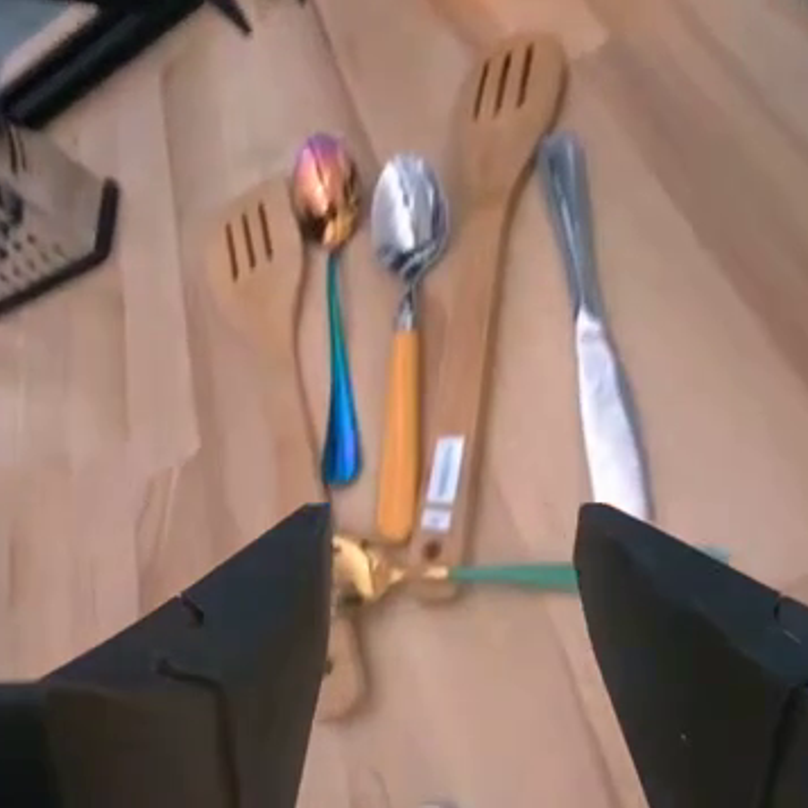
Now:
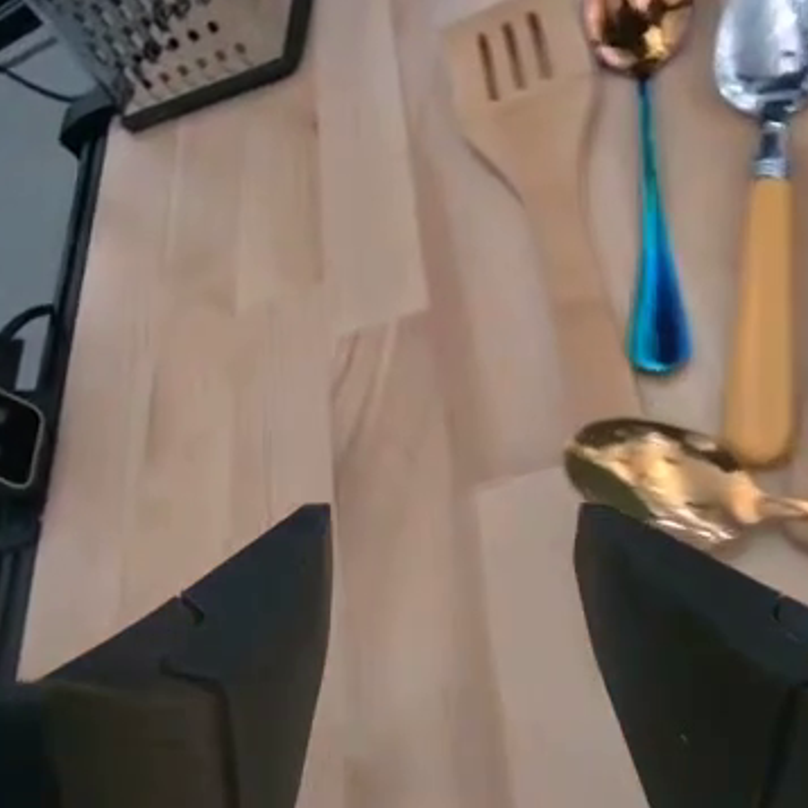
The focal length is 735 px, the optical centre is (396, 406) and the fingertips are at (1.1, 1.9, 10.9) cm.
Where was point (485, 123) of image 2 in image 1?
[230, 295]
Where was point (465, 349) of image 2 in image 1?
[222, 481]
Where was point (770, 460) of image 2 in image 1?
[402, 540]
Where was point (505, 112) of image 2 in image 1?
[243, 285]
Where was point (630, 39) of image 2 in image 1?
[324, 221]
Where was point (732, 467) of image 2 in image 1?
[369, 551]
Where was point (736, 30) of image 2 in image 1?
[381, 213]
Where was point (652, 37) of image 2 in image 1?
[336, 220]
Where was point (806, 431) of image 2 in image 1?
[419, 516]
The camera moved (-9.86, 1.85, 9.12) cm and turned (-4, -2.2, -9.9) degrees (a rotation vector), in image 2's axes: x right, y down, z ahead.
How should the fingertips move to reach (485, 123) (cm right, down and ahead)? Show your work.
Same point in image 1: (230, 295)
Lens distortion: small
Without the rotation = (230, 295) rotated by (4, 2.2, 9.9) degrees = (283, 218)
Disparity in x = 283 - 485 = -202 px
Pixels from centre = 283 - 396 = -113 px
Depth = (focal length × move right - pixels from centre × move ahead) / disparity = (735 × (-9.86) - (-113) × 9.12) / (-202) = (-7247.1 - (-1030.56)) / (-202) = -6216.54 / (-202) = 30.8 cm
Right of the camera = (x - centre x) × depth / focal length = (485 - 396) × 30.8 / 735 = 3.7 cm
Down from the camera = (y - centre y) × depth / focal length = (123 - 406) × 30.8 / 735 = -11.9 cm
From the fingertips = (right, down, depth) - fingertips = (3.7, -11.9, 30.8) - (1.1, 1.9, 10.9) = (2.6, -13.8, 19.9) cm
Would the fingertips close on that exact spot? no
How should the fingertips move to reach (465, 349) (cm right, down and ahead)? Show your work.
Same point in image 1: (222, 481)
Lens distortion: small
Without the rotation = (222, 481) rotated by (4, 2.2, 9.9) degrees = (246, 401)
Disparity in x = 246 - 465 = -219 px
Pixels from centre = 246 - 396 = -150 px
Depth = (focal length × move right - pixels from centre × move ahead) / disparity = (735 × (-9.86) - (-150) × 9.12) / (-219) = (-7247.1 - (-1368)) / (-219) = -5879.1 / (-219) = 26.8 cm
Right of the camera = (x - centre x) × depth / focal length = (465 - 396) × 26.8 / 735 = 2.5 cm
Down from the camera = (y - centre y) × depth / focal length = (349 - 406) × 26.8 / 735 = -2.1 cm
From the fingertips = (right, down, depth) - fingertips = (2.5, -2.1, 26.8) - (1.1, 1.9, 10.9) = (1.4, -4.0, 15.9) cm
Would the fingertips close on that exact spot? no
